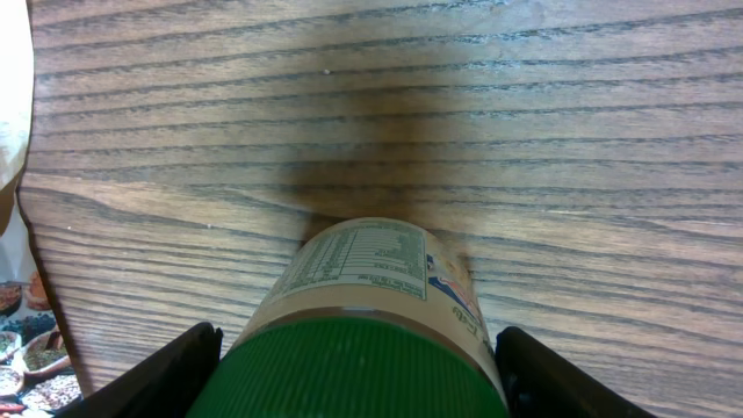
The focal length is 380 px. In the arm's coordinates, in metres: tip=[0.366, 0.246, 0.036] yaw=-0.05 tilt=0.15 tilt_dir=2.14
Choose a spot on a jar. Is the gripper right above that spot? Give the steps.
Jar: at (362, 347)
Spot straight below the gripper: (378, 269)
Offset right in the picture: about 0.001 m
Offset up in the picture: about 0.019 m (measured parallel to the ground, though from here the point appears below the landing spot)
Picture right, in the arm's axes = (cos(yaw), sin(yaw)) = (cos(-0.05), sin(-0.05)) = (0.999, -0.050)
Picture up, in the arm's axes = (-sin(yaw), cos(yaw)) = (0.050, 0.999)
Move = offset right * picture right + offset up * picture up = 0.001 * (0.999, -0.050) + 0.019 * (0.050, 0.999) = (0.002, 0.019) m
Target = tip + move = (0.366, 0.246) + (0.002, 0.019) = (0.368, 0.265) m
Length of the move = sqrt(0.002^2 + 0.019^2) = 0.019 m
Lined up (within 0.02 m)? 0.019 < 0.02, so yes
